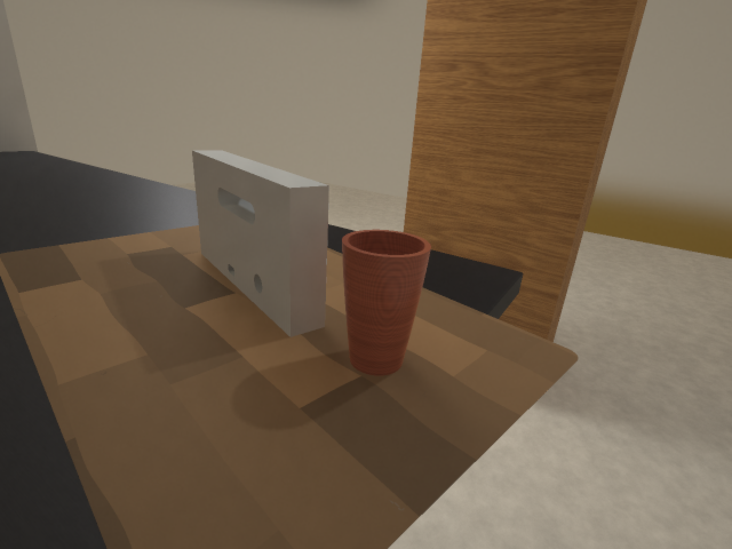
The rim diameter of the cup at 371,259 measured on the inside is 5.0cm.
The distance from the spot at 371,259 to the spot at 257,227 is 13.0cm.
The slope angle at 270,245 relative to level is 90 degrees.
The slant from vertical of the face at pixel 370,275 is 5 degrees.
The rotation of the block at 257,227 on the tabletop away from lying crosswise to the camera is 52 degrees.
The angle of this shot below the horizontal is 22 degrees.
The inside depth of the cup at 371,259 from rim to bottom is 8.4cm.
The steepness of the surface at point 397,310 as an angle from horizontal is 84 degrees.
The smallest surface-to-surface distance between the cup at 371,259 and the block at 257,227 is 3.1cm.
